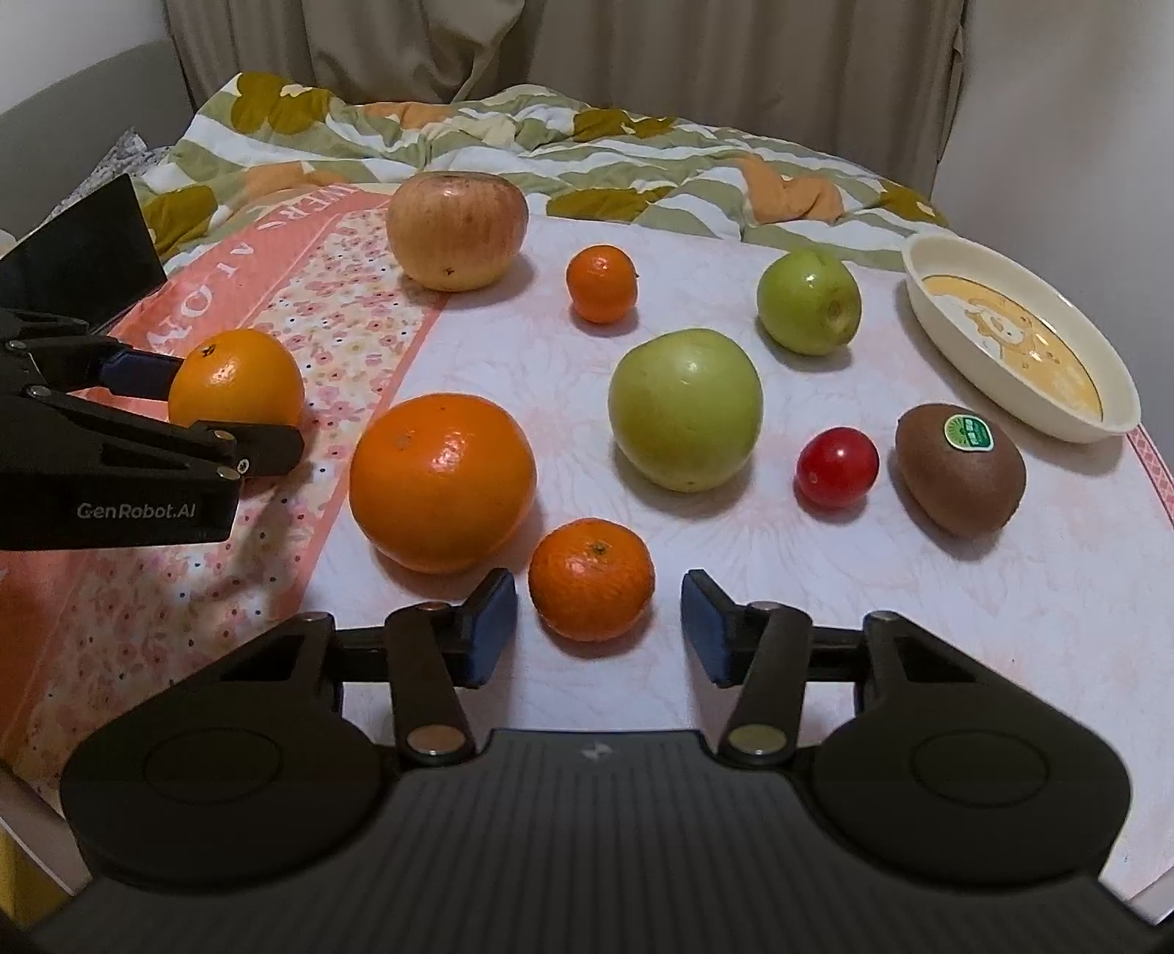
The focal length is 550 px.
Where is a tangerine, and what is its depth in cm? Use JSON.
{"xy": [442, 475], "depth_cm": 14.7}
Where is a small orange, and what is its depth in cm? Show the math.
Position in the image: (593, 577)
Opposite edges: (528, 580), (654, 580)
Apparent span = 654 - 528 = 126 px
Physical span: about 3.5 cm
Distance = focal length * physical span / apparent span = 550 * 3.5 / 126 = 15.3 cm
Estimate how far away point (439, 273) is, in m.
0.249
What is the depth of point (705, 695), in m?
0.148
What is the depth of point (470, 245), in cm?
24.0
